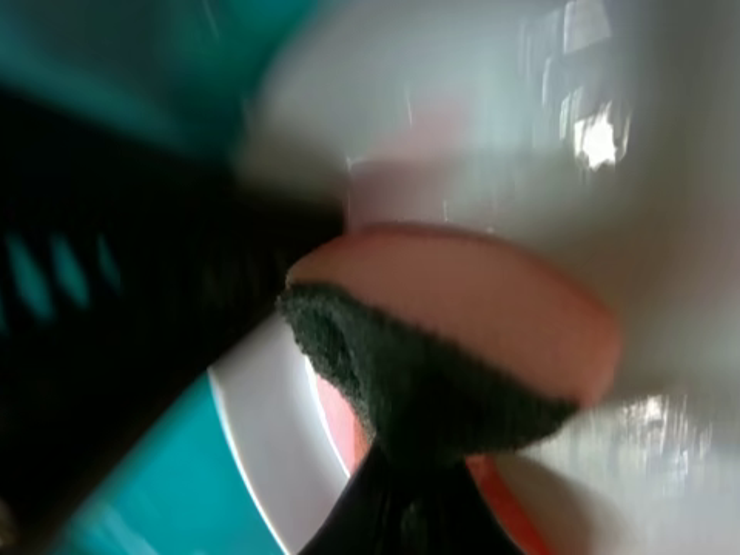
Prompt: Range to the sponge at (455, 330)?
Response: About 0.078 m.

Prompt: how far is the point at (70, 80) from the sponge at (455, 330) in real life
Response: About 0.106 m.

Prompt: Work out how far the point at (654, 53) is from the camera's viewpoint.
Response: About 0.062 m.

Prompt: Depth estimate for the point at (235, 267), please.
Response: About 0.083 m.

